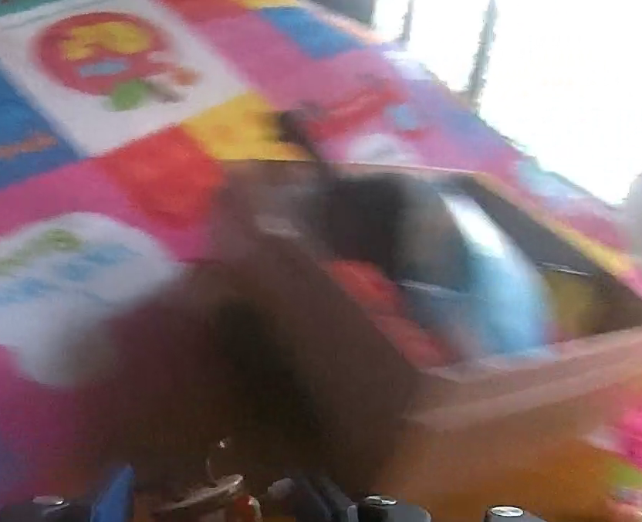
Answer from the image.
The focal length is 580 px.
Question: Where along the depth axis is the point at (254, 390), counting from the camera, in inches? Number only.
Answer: 10.0

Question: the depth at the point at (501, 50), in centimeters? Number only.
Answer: 276.7

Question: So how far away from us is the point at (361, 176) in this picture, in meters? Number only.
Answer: 0.330

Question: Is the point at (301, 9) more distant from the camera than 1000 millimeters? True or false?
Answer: false

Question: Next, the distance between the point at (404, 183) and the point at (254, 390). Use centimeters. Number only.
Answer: 13.9

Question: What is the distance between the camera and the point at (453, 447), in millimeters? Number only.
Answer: 188

